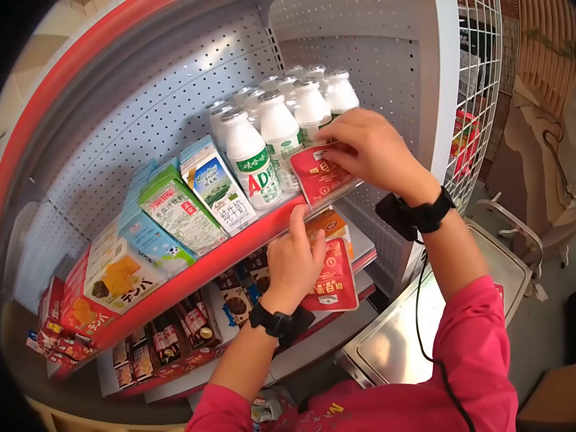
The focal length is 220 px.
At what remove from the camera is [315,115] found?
0.840 ft

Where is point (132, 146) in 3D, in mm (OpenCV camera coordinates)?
(-362, -159, 397)

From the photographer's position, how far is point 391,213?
26.2 centimetres

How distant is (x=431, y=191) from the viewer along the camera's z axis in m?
0.207

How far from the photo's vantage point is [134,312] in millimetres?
294

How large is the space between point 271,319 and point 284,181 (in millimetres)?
189

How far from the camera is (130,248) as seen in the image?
0.247m

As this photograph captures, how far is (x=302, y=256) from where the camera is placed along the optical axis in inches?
11.24

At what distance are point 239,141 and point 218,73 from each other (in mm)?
289

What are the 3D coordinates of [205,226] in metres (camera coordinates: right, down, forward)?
(-0.109, 0.013, 0.277)

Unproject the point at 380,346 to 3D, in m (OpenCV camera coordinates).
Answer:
(0.684, 1.004, 1.373)

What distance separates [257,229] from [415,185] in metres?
0.217

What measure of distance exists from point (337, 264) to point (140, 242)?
0.281 metres

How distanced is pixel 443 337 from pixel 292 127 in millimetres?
341

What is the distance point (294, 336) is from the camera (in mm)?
308

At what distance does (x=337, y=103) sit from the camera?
26.7 centimetres

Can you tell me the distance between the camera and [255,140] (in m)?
0.252
